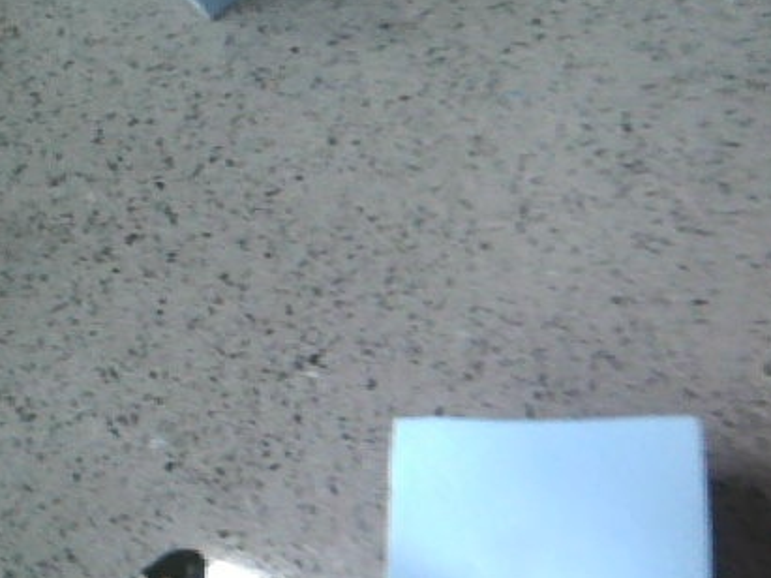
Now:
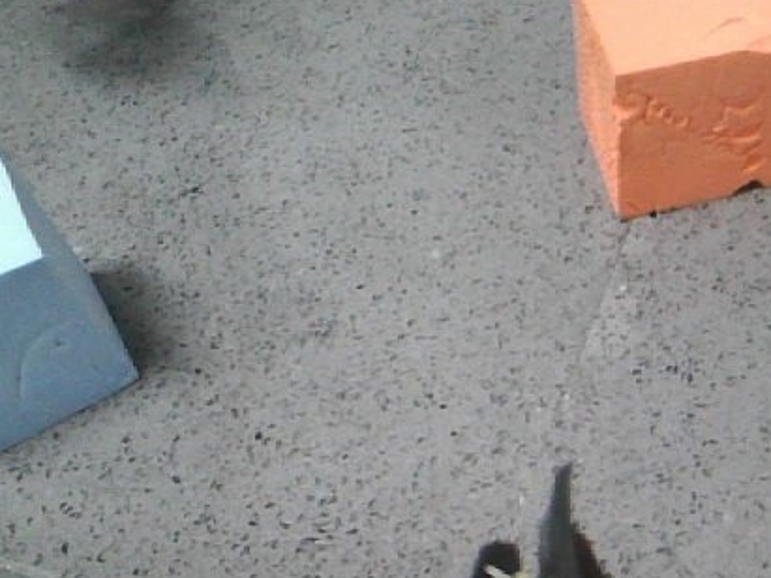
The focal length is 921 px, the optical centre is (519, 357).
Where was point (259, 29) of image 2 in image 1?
[409, 37]
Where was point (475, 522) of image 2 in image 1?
out of view
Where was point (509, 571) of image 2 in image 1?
on the gripper
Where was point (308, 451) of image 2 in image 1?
out of view
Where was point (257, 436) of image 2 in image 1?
out of view
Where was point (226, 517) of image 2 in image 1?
out of view
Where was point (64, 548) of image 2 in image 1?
out of view
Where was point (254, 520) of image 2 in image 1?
out of view
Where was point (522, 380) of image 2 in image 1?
out of view
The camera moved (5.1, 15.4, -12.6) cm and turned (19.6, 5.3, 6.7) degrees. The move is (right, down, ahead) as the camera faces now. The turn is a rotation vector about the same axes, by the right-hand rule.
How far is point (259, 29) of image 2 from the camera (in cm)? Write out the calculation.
Same point in image 1: (409, 37)
Lens distortion: small
With the camera's turn undone = (409, 37) rotated by (-19.6, -5.3, -6.7) degrees = (312, 380)
Disparity in y = 380 - 29 = 351 px
Pixels from centre = 380 - 357 = 23 px
Depth = (focal length * move down - pixels from centre * move ahead) / disparity = (921 * 15.4 - 23 * (-12.6)) / 351 = (14183.4 - (-289.8)) / 351 = 14473.2 / 351 = 41.2 cm
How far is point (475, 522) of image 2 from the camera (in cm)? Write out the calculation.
Same point in image 1: out of view, so can't triangulate
Estimated depth ~ 25.7 cm
